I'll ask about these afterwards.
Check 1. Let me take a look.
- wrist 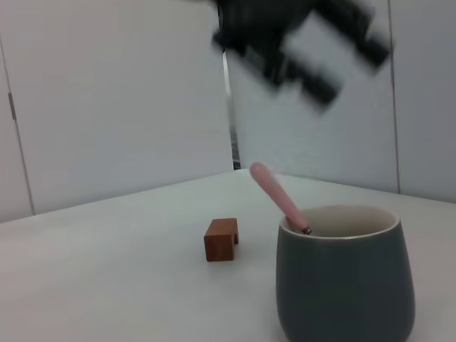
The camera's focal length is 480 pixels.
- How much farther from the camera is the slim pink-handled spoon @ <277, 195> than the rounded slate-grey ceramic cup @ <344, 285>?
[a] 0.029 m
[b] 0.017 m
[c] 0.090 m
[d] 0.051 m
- [d] 0.051 m
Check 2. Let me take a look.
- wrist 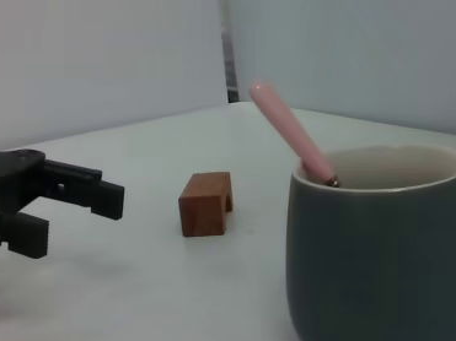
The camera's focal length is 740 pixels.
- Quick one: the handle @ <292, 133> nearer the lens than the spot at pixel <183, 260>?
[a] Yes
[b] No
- [a] Yes
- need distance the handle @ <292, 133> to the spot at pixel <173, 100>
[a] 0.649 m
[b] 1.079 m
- [a] 0.649 m
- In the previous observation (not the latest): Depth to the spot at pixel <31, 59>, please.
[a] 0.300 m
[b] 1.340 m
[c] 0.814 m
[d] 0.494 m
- [c] 0.814 m
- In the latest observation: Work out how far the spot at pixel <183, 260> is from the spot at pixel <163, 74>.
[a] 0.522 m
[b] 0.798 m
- [a] 0.522 m
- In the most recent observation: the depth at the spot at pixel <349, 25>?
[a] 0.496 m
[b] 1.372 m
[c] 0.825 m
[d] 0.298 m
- [c] 0.825 m
